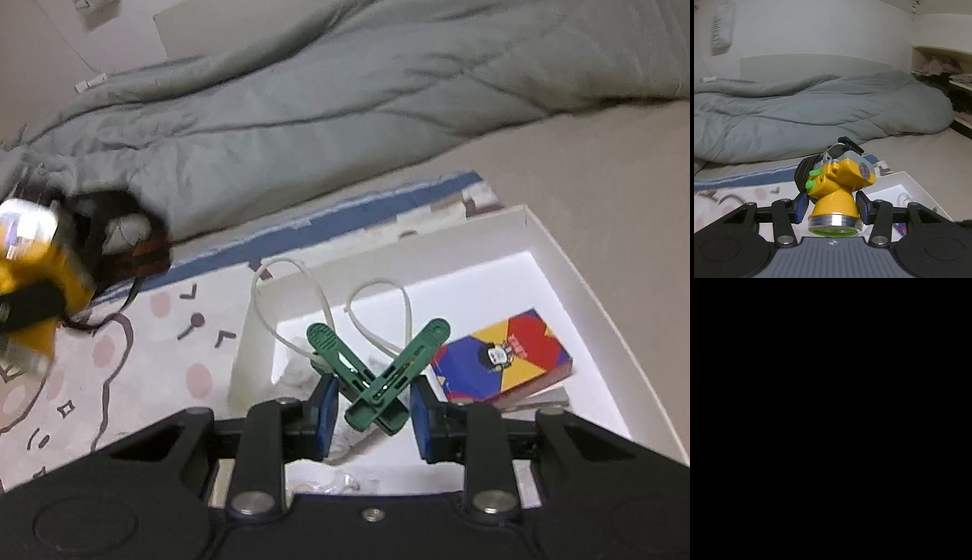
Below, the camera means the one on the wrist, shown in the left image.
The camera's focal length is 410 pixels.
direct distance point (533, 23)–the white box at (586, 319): 568 mm
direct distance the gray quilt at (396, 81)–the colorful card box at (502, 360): 463 mm
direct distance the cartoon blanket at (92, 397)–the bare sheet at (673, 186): 740 mm
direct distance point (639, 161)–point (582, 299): 326 mm
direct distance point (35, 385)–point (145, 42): 925 mm
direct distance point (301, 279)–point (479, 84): 418 mm
